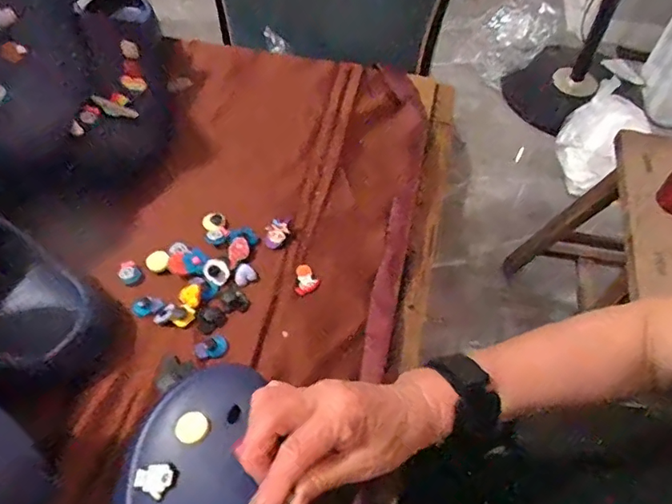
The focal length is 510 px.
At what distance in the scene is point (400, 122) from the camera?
0.587m

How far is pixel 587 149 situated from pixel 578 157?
27 mm

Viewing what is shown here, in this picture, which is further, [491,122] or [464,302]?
[491,122]

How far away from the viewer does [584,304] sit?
3.666ft

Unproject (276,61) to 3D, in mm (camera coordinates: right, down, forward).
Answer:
(-75, -245, 669)

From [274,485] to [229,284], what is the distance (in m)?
0.217

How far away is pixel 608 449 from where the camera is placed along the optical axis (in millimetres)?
342

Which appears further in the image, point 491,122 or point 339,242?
point 491,122

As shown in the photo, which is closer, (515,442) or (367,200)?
(515,442)

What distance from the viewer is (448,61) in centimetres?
151.3

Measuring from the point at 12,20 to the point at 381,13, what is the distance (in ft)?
1.269

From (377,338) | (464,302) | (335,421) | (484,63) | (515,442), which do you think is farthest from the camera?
(484,63)

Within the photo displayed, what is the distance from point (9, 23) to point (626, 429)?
1.935ft

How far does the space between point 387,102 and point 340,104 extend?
5.6 cm

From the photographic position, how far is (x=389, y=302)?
46.3 cm

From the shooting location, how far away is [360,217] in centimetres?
50.8

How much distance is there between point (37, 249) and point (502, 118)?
1320mm

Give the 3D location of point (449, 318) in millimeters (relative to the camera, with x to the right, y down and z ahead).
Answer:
(282, 164, 1251)

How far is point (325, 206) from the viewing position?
527 mm

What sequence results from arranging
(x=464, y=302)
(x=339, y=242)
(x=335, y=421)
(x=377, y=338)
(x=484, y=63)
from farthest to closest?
(x=484, y=63) > (x=464, y=302) > (x=339, y=242) > (x=377, y=338) > (x=335, y=421)

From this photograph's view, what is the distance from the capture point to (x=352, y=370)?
1.406 feet

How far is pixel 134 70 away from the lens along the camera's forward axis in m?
0.562

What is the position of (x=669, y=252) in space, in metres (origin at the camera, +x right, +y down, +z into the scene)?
(0.455, 0.000, 0.672)
